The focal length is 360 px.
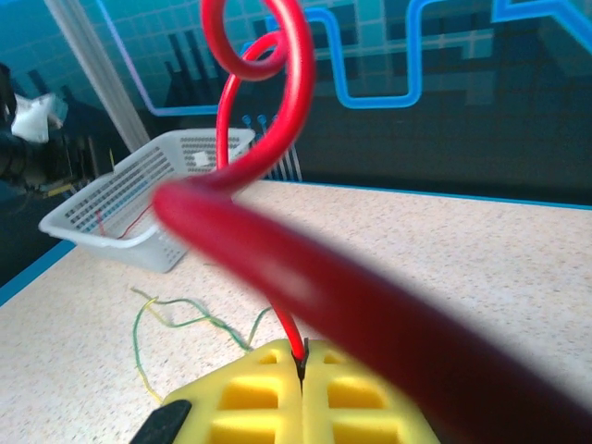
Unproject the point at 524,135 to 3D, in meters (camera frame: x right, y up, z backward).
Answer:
(0.315, 0.125, -0.497)

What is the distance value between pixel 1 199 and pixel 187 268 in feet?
1.324

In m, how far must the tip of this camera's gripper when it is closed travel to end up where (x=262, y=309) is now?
0.408

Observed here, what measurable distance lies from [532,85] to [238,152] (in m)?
0.454

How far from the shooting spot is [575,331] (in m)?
0.370

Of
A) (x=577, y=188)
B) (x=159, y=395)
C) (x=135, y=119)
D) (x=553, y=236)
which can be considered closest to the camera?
(x=159, y=395)

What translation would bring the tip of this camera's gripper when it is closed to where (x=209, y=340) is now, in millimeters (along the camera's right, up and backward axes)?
(-115, -115, -375)

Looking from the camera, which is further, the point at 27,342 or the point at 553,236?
the point at 27,342

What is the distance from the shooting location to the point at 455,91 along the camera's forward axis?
1.650ft

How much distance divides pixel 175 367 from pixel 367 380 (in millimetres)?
436

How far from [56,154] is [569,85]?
65.1cm

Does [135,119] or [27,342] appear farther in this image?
[135,119]

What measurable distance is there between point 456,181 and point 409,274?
20.8 cm

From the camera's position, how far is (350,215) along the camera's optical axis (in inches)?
23.73

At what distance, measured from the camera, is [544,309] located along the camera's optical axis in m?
0.397

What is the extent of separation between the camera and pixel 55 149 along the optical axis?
464mm

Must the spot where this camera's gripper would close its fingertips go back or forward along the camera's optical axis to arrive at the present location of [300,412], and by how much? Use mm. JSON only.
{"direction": "back", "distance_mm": 33}

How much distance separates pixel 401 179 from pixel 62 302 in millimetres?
613

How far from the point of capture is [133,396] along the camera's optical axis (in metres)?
0.429

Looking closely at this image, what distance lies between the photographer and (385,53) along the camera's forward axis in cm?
51.5

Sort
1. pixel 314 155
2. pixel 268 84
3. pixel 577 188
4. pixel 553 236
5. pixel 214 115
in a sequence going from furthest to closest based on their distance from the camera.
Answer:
pixel 214 115, pixel 314 155, pixel 268 84, pixel 577 188, pixel 553 236

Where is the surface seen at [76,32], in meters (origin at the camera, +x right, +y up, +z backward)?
(-0.450, 0.393, -0.729)

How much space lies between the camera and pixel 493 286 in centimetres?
43.4

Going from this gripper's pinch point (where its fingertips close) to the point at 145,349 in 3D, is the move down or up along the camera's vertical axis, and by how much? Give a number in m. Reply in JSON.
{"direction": "down", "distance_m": 0.131}

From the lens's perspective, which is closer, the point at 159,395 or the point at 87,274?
the point at 159,395

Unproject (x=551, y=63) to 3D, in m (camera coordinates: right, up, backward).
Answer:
(0.308, 0.196, -0.433)

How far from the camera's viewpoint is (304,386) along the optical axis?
68 millimetres
